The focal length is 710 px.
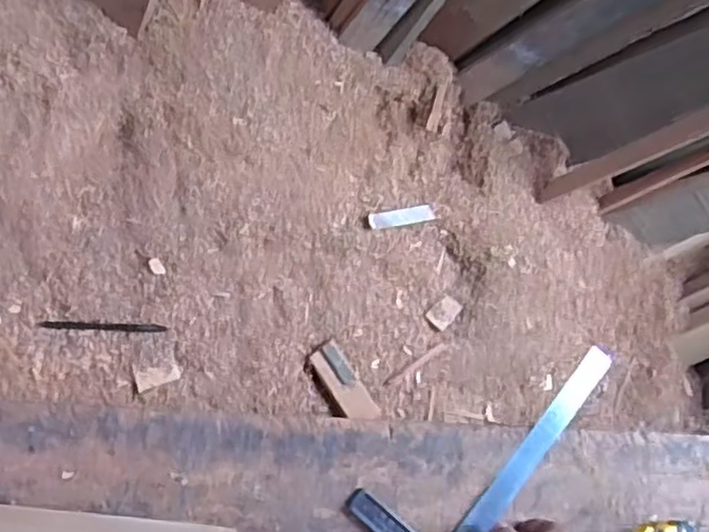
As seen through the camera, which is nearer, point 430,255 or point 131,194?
point 131,194

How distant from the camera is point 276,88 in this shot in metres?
0.899

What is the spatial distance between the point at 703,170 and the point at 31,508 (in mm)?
967

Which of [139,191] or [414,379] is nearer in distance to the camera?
[139,191]

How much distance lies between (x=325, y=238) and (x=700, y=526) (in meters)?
0.536

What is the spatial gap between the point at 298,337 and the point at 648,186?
57.7cm

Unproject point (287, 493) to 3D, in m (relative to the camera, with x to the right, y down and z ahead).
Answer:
(-0.066, 0.223, 0.693)

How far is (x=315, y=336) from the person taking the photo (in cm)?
88.7

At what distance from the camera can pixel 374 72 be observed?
980 mm

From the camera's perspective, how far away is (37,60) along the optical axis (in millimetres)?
808

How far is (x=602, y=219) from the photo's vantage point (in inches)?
43.82

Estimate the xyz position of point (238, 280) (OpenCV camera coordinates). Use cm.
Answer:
(-14.2, 1.8, 87.0)

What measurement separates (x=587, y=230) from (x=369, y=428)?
564 mm

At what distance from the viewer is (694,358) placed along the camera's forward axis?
1.281 meters

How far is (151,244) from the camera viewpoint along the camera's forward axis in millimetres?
835

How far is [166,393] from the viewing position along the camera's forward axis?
2.661 ft

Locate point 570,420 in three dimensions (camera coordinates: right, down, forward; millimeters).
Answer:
(229, 164, 753)

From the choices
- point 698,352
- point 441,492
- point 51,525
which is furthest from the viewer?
point 698,352

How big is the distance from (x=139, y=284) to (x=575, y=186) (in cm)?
65.0

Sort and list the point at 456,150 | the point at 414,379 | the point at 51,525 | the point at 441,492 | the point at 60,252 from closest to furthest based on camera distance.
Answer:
the point at 51,525 → the point at 441,492 → the point at 60,252 → the point at 414,379 → the point at 456,150

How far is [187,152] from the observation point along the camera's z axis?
2.761ft

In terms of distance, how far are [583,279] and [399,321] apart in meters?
0.372

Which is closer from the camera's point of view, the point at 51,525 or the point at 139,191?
the point at 51,525
